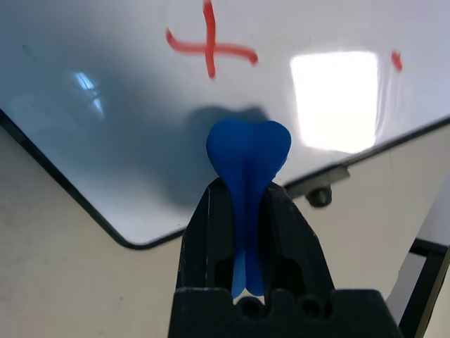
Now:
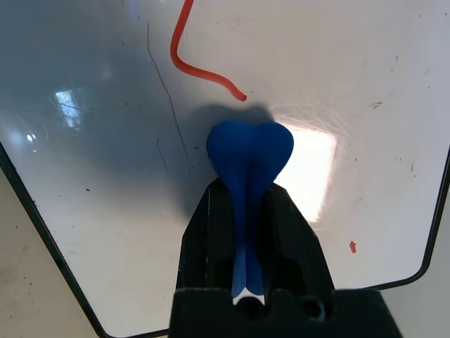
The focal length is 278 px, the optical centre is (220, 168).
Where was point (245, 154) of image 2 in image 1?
moved
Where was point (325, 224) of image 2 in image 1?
[343, 35]
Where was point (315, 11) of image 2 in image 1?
out of view
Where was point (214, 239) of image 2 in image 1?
on the gripper
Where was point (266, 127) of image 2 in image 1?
on the gripper
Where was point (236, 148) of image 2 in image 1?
moved
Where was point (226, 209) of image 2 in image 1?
on the gripper
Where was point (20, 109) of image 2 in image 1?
out of view
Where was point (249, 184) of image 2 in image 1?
moved
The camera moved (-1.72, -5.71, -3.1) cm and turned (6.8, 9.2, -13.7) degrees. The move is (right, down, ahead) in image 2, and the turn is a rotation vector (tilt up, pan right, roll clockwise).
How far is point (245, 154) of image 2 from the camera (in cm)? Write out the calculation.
Same point in image 1: it moved, so can't triangulate
Depth ≈ 10.6 cm
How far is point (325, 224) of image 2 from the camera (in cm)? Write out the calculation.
Same point in image 1: (343, 35)
Lens distortion: small
With the camera's turn undone = (343, 35) rotated by (-6.8, -9.2, 13.7) degrees = (310, 104)
Shift in y = 104 - 224 = -120 px
Pixels from centre = 104 - 168 = -64 px
Depth = (focal length × move down - pixels from centre × move ahead) / shift = (278 × (-5.71) - (-64) × (-3.1)) / (-120) = (-1587.38 - 198.4) / (-120) = -1785.78 / (-120) = 14.9 cm
